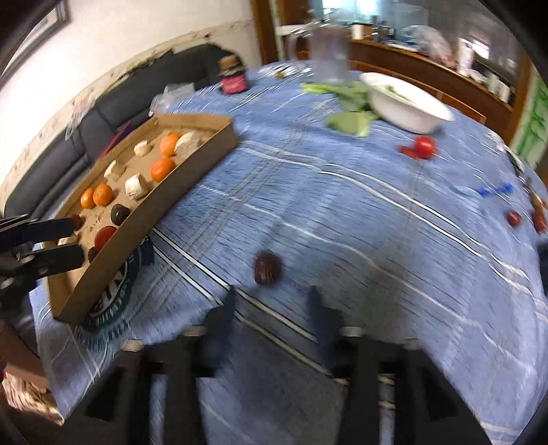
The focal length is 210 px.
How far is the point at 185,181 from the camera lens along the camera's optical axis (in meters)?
0.203

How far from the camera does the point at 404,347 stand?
6.3cm

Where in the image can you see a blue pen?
(493,189)

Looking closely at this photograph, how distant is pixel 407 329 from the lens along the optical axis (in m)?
0.114

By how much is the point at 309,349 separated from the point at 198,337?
7.8 cm

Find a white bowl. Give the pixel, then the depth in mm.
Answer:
(408,103), 181 mm

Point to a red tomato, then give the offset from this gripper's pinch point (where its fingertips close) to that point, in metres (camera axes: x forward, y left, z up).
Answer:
(104, 235), offset (0.038, 0.171, 0.037)

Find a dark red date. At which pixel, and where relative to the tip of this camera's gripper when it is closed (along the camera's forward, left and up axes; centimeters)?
(267, 268), offset (1.2, 0.3, 1.5)

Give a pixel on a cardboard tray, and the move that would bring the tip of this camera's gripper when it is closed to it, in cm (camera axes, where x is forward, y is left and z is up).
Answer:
(192, 175), offset (7.9, 8.5, 10.2)

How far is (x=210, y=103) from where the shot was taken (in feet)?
1.153

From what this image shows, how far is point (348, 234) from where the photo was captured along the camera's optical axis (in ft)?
0.525

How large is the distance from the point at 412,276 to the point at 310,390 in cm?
11.1

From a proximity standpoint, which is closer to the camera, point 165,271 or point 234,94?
point 165,271

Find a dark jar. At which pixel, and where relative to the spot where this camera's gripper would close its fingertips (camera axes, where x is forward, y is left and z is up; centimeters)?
[234, 76], offset (21.0, 7.7, 36.6)

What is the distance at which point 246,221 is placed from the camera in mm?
180

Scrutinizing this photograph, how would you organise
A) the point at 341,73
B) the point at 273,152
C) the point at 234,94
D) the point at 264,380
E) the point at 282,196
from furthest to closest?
the point at 234,94, the point at 341,73, the point at 273,152, the point at 282,196, the point at 264,380

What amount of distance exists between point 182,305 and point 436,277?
0.667 feet

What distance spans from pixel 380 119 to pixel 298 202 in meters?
0.216

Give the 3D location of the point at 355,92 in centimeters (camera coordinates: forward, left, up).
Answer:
(28.1, -14.6, 24.7)

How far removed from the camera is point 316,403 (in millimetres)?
99

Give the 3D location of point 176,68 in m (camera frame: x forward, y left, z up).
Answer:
(0.814, 0.532, 0.946)

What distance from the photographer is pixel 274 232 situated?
0.558 ft

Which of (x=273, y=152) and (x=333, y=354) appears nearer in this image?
(x=333, y=354)
